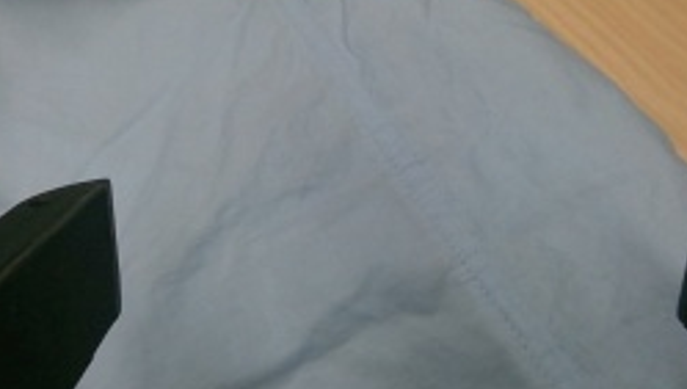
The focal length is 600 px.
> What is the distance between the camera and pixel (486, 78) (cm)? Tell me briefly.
I'd estimate 17.7 cm.
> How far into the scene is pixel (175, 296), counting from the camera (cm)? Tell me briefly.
The camera is 14.0 cm from pixel (175, 296).
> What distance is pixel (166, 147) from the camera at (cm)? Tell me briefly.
About 16.1 cm from the camera.
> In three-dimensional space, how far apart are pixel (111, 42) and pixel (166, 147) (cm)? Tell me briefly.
4.5 cm
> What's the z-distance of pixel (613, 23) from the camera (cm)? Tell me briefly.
The depth is 19.3 cm.
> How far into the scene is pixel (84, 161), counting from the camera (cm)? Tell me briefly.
Pixel (84, 161) sits about 15.7 cm away.
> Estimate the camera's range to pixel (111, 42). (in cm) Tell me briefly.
17.9 cm, roughly.
